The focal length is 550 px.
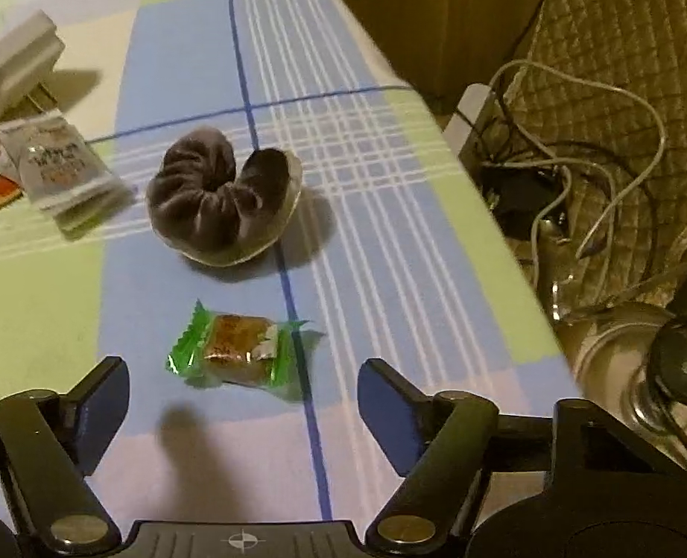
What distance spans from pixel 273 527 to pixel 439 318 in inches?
6.08

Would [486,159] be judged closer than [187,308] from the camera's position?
No

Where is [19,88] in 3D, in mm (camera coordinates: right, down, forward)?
(-184, -110, 269)

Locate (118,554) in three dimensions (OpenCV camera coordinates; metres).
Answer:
(-0.023, 0.031, 0.053)

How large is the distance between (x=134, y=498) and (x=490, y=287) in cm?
15.2

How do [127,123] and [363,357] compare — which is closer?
[363,357]

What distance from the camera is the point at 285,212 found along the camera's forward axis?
20.6cm

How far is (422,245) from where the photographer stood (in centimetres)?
23.0

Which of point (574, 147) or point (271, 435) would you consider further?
point (574, 147)

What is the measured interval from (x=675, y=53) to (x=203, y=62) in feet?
1.688

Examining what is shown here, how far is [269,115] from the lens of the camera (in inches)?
11.35

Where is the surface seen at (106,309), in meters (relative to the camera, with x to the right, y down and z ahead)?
(-0.095, 0.013, 0.212)

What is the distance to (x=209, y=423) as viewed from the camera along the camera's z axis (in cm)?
18.3

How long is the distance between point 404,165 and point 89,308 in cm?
15.7

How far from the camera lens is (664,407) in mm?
311

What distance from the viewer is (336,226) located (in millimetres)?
238

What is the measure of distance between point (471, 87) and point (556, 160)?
0.519 feet

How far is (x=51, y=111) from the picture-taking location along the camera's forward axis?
0.300 m

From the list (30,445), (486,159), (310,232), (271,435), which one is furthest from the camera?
(486,159)

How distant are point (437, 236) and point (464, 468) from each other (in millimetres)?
164

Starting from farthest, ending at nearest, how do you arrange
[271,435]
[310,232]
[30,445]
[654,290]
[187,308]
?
1. [654,290]
2. [310,232]
3. [187,308]
4. [271,435]
5. [30,445]

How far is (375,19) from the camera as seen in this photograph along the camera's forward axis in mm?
745

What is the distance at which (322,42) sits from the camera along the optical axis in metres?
0.333
